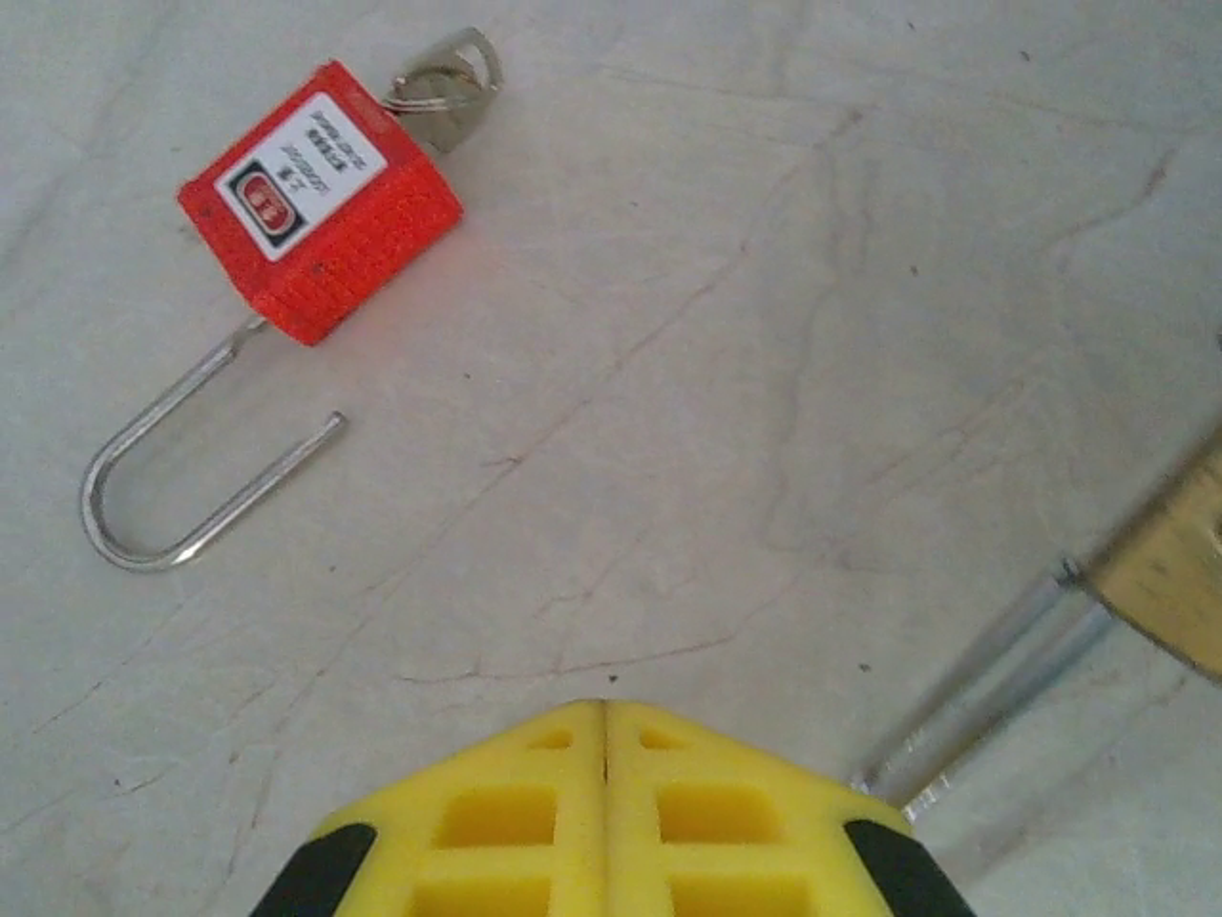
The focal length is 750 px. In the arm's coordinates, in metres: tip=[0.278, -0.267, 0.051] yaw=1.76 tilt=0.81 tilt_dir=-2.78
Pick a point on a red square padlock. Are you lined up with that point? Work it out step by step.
Red square padlock: at (321, 201)
Going straight down, the gripper lands at: (643, 740)
Error right in the picture ≈ -0.057 m
Error up in the picture ≈ 0.100 m
Picture right, in the arm's axes = (cos(yaw), sin(yaw)) = (cos(1.76), sin(1.76)) = (-0.188, 0.982)
Picture up, in the arm's axes = (-sin(yaw), cos(yaw)) = (-0.982, -0.188)
Move = error right × picture right + error up × picture up = -0.057 × (-0.188, 0.982) + 0.100 × (-0.982, -0.188) = (-0.087, -0.075) m
New position = tip + move = (0.278, -0.267) + (-0.087, -0.075) = (0.191, -0.342) m
Length of the move = √((-0.087)² + (-0.075)²) = 0.115 m
Lined up (within 0.02 m)? 0.115 ≥ 0.02, so no
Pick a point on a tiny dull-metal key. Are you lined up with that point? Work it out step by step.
Tiny dull-metal key: at (453, 79)
Going straight down, the gripper lands at: (643, 740)
Error right in the picture ≈ -0.033 m
Error up in the picture ≈ 0.131 m
Picture right, in the arm's axes = (cos(yaw), sin(yaw)) = (cos(1.76), sin(1.76)) = (-0.188, 0.982)
Picture up, in the arm's axes = (-sin(yaw), cos(yaw)) = (-0.982, -0.188)
Move = error right × picture right + error up × picture up = -0.033 × (-0.188, 0.982) + 0.131 × (-0.982, -0.188) = (-0.122, -0.057) m
New position = tip + move = (0.278, -0.267) + (-0.122, -0.057) = (0.156, -0.324) m
Length of the move = √((-0.122)² + (-0.057)²) = 0.135 m
Lined up (within 0.02 m)? 0.135 ≥ 0.02, so no
